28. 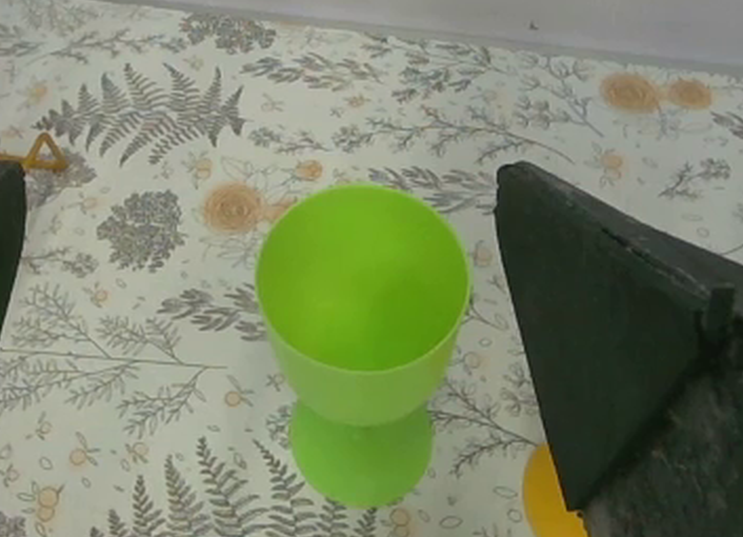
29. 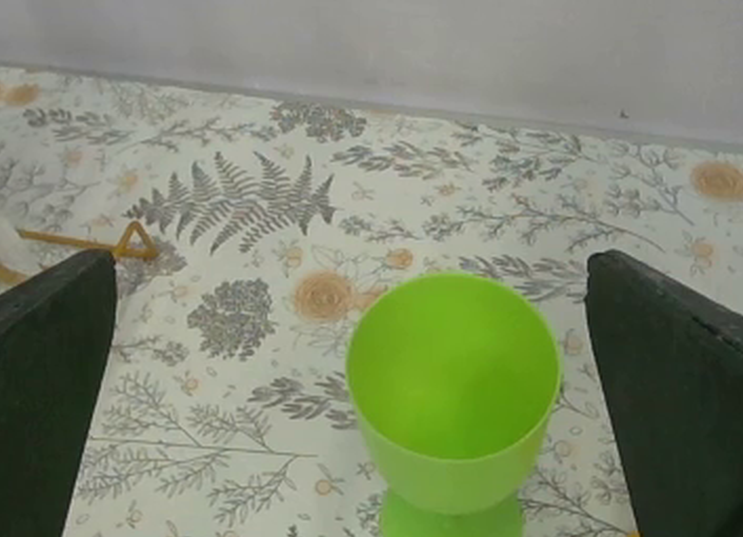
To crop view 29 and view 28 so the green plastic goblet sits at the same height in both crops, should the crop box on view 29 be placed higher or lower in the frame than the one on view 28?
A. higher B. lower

B. lower

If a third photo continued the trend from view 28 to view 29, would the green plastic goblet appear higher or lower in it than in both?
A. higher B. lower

B. lower

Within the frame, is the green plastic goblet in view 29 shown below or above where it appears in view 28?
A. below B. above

A. below

